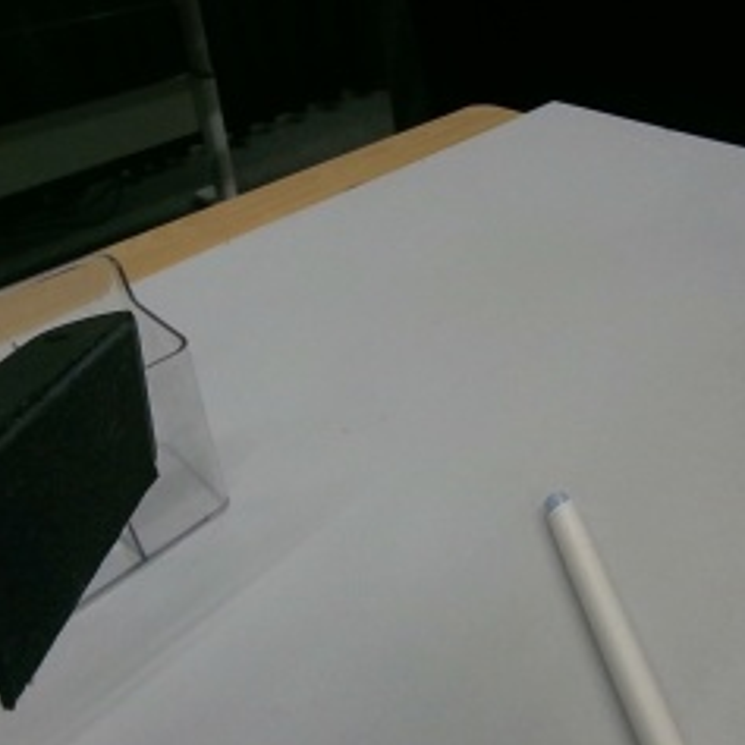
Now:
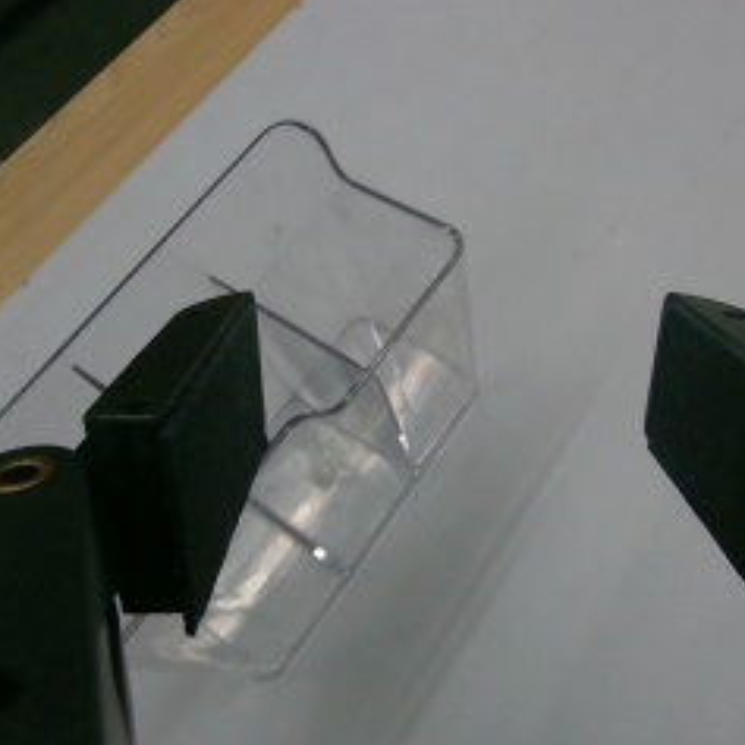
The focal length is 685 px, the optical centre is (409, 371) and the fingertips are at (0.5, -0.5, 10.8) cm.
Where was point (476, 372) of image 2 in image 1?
[227, 494]
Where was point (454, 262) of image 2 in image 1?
[176, 353]
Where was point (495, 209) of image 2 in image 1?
[296, 392]
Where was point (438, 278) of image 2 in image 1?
[162, 358]
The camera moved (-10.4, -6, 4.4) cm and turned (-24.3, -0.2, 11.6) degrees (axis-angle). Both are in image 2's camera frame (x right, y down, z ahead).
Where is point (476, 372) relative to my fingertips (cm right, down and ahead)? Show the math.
Match in image 1: (227, 494)
Lens distortion: small
With the camera's turn undone = (227, 494) rotated by (24.3, 0.2, -11.6) degrees = (228, 235)
Shift in x = 228 - 476 = -248 px
Pixels from centre = 228 - 409 = -181 px
Depth = (focal length * move right - pixels from centre * move ahead) / shift = (685 * (-10.4) - (-181) * 4.4) / (-248) = (-7124 - (-796.4)) / (-248) = -6327.6 / (-248) = 25.5 cm
Right of the camera = (x - centre x) * depth / focal length = (476 - 409) * 25.5 / 685 = 2.5 cm
Down from the camera = (y - centre y) * depth / focal length = (372 - 371) * 25.5 / 685 = 0.0 cm
Offset = (right, down, depth) - fingertips = (2.5, 0.0, 25.5) - (0.5, -0.5, 10.8) = (2.0, 0.5, 14.7) cm
Is that point where the fingertips would close? no
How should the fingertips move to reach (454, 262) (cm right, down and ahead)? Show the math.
Match in image 1: (176, 353)
Lens distortion: small
With the camera's turn undone = (176, 353) rotated by (24.3, 0.2, -11.6) degrees = (127, 97)
Shift in x = 127 - 454 = -327 px
Pixels from centre = 127 - 409 = -282 px
Depth = (focal length * move right - pixels from centre * move ahead) / shift = (685 * (-10.4) - (-282) * 4.4) / (-327) = (-7124 - (-1240.8)) / (-327) = -5883.2 / (-327) = 18.0 cm
Right of the camera = (x - centre x) * depth / focal length = (454 - 409) * 18.0 / 685 = 1.2 cm
Down from the camera = (y - centre y) * depth / focal length = (262 - 371) * 18.0 / 685 = -2.9 cm
Offset = (right, down, depth) - fingertips = (1.2, -2.9, 18.0) - (0.5, -0.5, 10.8) = (0.7, -2.4, 7.2) cm
Is that point where the fingertips would close? no
